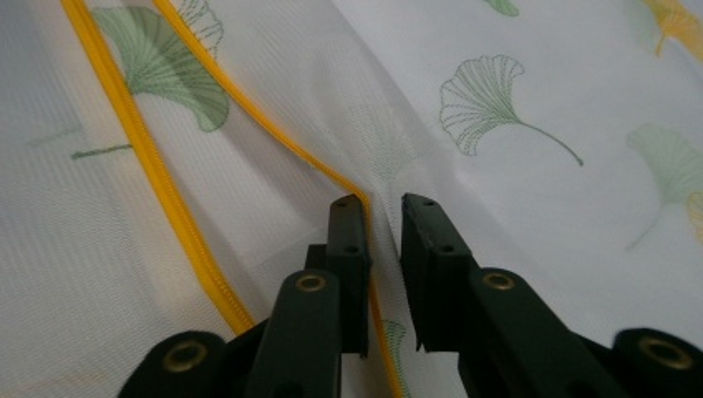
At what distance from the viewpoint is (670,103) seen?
0.570ft

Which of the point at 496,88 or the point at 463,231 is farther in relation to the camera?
the point at 496,88

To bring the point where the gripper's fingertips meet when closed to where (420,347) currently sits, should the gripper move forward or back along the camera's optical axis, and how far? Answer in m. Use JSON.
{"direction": "back", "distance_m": 0.024}

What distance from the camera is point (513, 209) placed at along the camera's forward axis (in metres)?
0.13

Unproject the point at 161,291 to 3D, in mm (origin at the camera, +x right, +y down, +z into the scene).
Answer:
(-42, 21, 80)

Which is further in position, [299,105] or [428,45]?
[428,45]

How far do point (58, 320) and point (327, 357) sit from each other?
78 millimetres

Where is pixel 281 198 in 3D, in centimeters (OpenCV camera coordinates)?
(-1.8, 0.0, 9.5)

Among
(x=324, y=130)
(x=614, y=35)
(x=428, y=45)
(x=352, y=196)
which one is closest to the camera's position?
(x=352, y=196)

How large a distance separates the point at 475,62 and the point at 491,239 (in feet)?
0.24

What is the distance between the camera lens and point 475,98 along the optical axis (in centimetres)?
14.2

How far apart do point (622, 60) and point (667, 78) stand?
27 mm

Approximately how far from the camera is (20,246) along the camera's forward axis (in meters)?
0.09

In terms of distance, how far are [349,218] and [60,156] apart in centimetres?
8.2

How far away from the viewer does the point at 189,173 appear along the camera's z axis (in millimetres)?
107

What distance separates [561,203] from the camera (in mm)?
138

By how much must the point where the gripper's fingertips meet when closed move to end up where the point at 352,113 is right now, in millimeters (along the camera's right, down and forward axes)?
(-8, -36, 13)

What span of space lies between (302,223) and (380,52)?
0.260 ft

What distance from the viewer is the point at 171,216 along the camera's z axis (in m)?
0.10

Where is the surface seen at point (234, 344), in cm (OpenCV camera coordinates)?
(-2.0, 2.5, 6.1)

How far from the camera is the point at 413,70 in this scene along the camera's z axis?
139 mm

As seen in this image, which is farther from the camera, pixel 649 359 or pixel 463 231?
pixel 463 231

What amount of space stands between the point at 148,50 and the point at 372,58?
7.6 centimetres

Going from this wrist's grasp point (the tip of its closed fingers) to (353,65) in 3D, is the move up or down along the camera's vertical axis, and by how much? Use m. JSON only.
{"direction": "up", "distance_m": 0.055}

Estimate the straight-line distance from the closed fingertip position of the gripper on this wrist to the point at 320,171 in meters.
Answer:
0.02

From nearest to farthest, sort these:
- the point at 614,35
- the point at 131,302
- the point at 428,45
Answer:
the point at 131,302 < the point at 428,45 < the point at 614,35

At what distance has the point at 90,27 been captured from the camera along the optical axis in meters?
0.11
